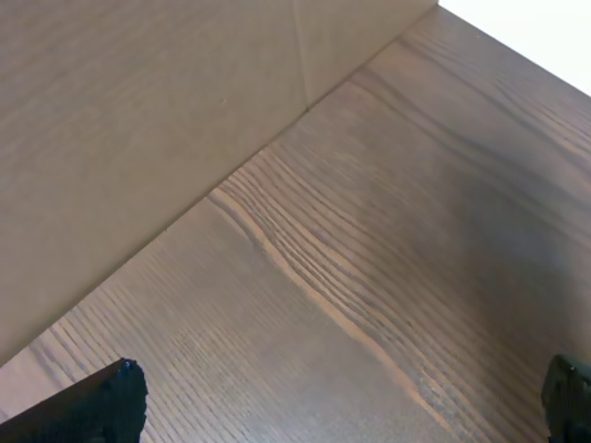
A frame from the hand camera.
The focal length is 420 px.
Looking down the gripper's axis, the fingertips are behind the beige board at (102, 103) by one hundred ninety millimetres.
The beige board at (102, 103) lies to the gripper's left.
